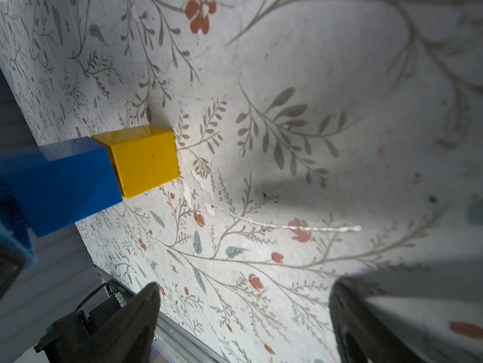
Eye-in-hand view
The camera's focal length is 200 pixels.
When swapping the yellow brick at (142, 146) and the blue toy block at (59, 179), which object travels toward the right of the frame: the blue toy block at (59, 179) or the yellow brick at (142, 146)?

the blue toy block

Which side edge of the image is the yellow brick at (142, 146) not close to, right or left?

right

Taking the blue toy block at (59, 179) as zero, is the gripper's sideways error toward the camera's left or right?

right

